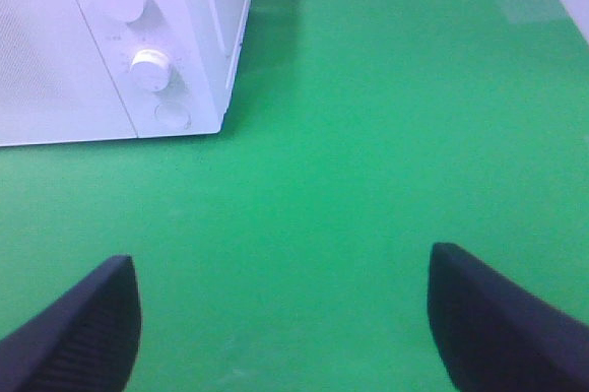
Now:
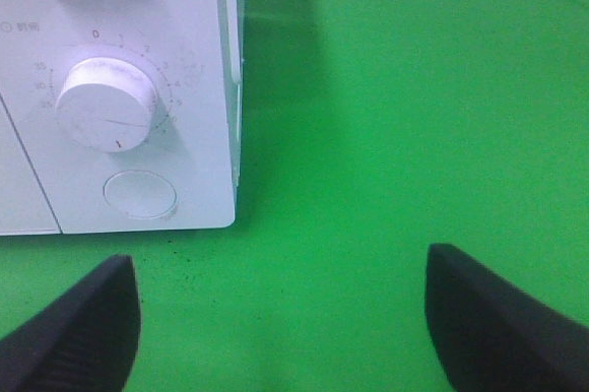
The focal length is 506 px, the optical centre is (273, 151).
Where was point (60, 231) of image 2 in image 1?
[137, 136]
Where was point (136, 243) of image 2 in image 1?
[174, 143]
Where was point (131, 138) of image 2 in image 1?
[161, 84]
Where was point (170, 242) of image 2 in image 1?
[191, 142]
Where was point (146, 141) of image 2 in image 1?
[171, 87]
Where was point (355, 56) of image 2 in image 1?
[319, 33]
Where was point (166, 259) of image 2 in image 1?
[189, 149]
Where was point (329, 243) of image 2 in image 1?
[275, 140]
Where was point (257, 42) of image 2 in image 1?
[255, 28]
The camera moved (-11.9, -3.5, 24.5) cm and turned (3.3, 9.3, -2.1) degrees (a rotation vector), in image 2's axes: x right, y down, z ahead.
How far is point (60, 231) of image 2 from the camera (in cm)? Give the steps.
Same point in image 1: (137, 136)
Lens distortion: small
Without the rotation = (137, 136) rotated by (-3.3, -9.3, 2.1) degrees = (44, 158)
Shift in y = 158 - 231 = -73 px
Pixels from centre = 158 - 151 = 7 px
Depth = (focal length * move down - pixels from centre * move ahead) / shift = (506 * (-3.5) - 7 * 24.5) / (-73) = (-1771 - 171.5) / (-73) = -1942.5 / (-73) = 26.6 cm
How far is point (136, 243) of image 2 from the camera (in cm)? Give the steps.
Same point in image 1: (174, 143)
Lens distortion: small
Without the rotation = (174, 143) rotated by (-3.3, -9.3, 2.1) degrees = (85, 167)
Shift in y = 167 - 243 = -76 px
Pixels from centre = 167 - 151 = 16 px
Depth = (focal length * move down - pixels from centre * move ahead) / shift = (506 * (-3.5) - 16 * 24.5) / (-76) = (-1771 - 392) / (-76) = -2163 / (-76) = 28.5 cm
